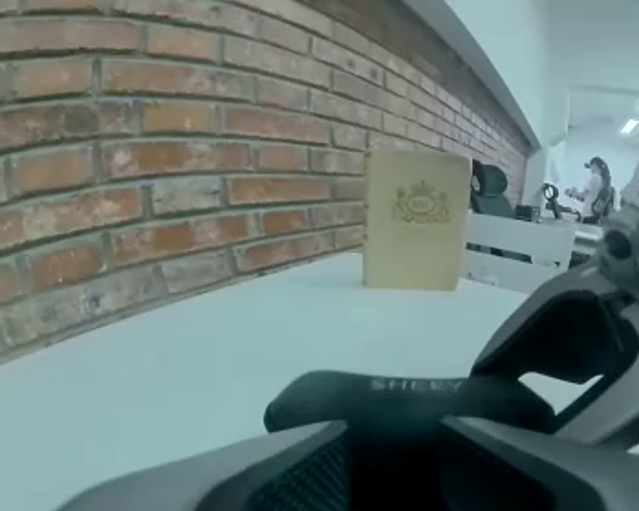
What depth does the camera see point (169,233) at?
A: 0.816 metres
B: 0.414 metres
C: 0.210 metres
D: 0.106 metres
B
What depth does the camera see point (599,314) at?
A: 0.010 metres
B: 0.046 metres
C: 0.021 metres
D: 0.101 metres
D
What depth does the camera see point (509,127) at?
A: 0.537 metres
B: 0.907 metres
C: 2.582 metres
D: 1.530 metres
D
What depth does the camera see point (495,207) at?
A: 0.485 metres
B: 2.123 metres
C: 1.014 metres
C
What depth does the camera see point (453,207) at?
A: 0.389 metres
B: 0.250 metres
C: 0.161 metres
D: 0.606 metres
A
What depth does the camera see point (458,259) at?
A: 0.405 metres
B: 0.211 metres
A
What's the distance from my viewpoint to point (376,275)?
A: 0.304 metres
B: 0.935 metres
C: 0.643 metres
D: 0.442 metres
D
Work out how far point (509,127) is from point (376,275).
A: 1.844 metres
B: 2.630 metres
A
